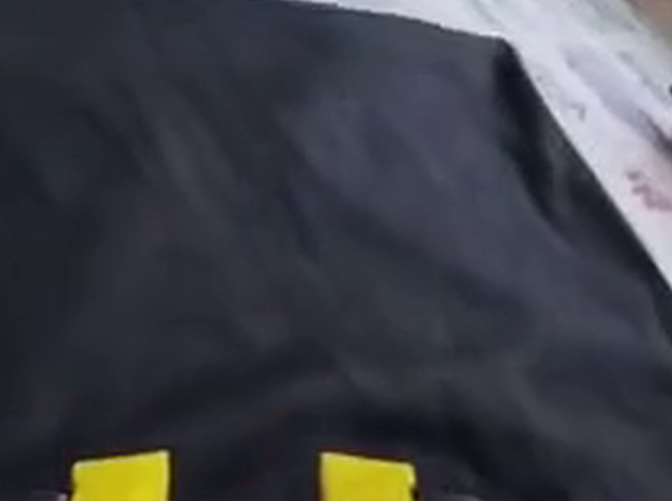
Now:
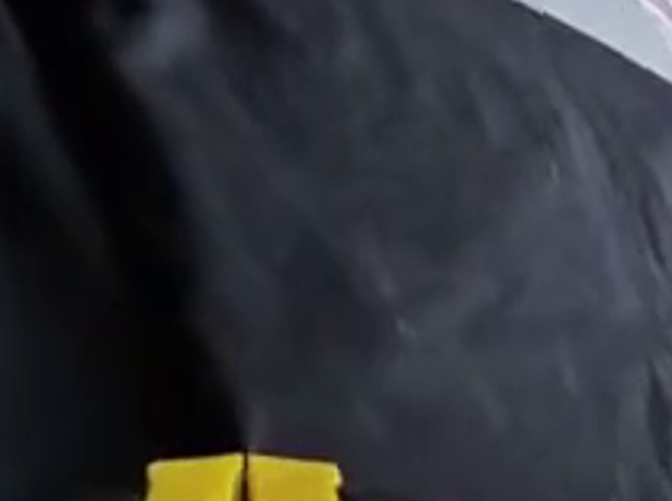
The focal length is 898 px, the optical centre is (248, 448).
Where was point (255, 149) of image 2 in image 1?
out of view
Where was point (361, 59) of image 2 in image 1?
out of view
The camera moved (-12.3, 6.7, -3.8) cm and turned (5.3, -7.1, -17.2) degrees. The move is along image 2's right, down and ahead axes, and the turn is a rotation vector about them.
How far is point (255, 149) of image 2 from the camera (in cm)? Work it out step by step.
In image 1: out of view, so can't triangulate
Depth by eye ≈ 30.0 cm
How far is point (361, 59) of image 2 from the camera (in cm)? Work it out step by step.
In image 1: out of view, so can't triangulate
Depth by eye ≈ 37.5 cm
